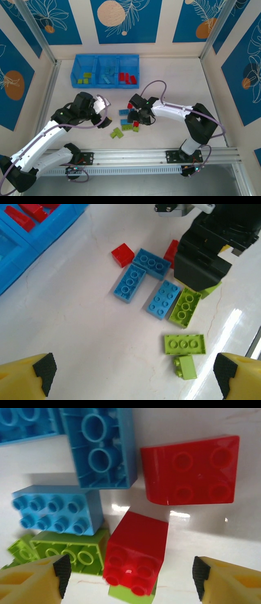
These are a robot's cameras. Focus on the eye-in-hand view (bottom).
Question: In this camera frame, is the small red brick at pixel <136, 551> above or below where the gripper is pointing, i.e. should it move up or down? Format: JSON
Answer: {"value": "up"}

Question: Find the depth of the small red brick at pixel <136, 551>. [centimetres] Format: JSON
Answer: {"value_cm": 8.5}

